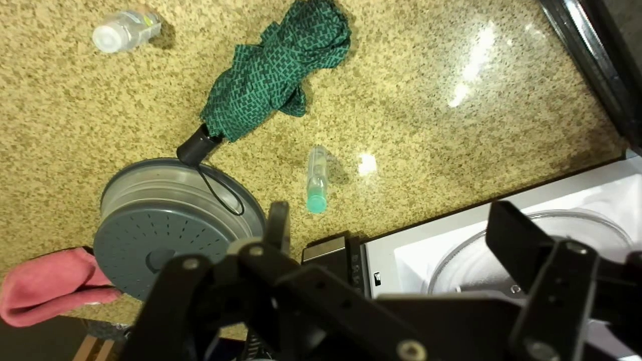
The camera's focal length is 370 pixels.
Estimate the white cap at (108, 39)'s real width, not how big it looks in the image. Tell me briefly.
Close to 3.0 cm.
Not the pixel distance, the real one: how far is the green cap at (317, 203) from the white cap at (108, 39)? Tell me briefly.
roughly 26.4 cm
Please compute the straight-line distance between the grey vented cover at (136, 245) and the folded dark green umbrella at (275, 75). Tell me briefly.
About 31.4 cm apart.
